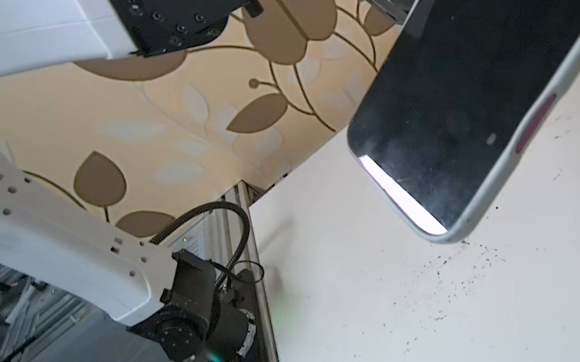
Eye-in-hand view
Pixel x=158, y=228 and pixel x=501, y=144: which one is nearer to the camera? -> pixel x=501, y=144
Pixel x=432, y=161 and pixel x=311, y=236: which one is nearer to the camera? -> pixel x=432, y=161
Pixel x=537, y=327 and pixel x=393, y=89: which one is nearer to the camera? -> pixel x=393, y=89
